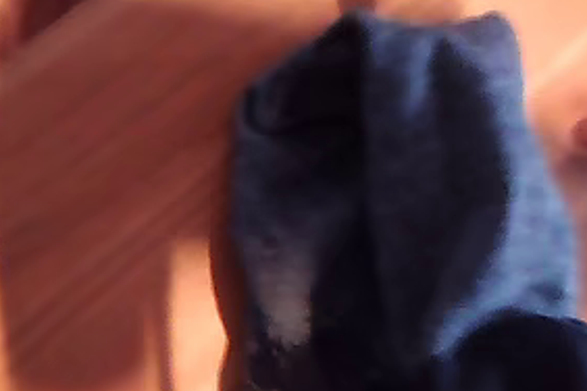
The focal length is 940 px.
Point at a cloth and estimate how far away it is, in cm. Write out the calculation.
Location: (404, 236)
Edges: (249, 327), (563, 204)
Size in pixels = sqrt((563 - 249)^2 + (327 - 204)^2) = 337 px
True size ≈ 8.8 cm
Depth = focal length * true size / size in pixels = 940 * 8.8 / 337 = 24.5 cm
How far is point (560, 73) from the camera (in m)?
0.288
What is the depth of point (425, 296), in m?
0.228
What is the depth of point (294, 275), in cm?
23.4
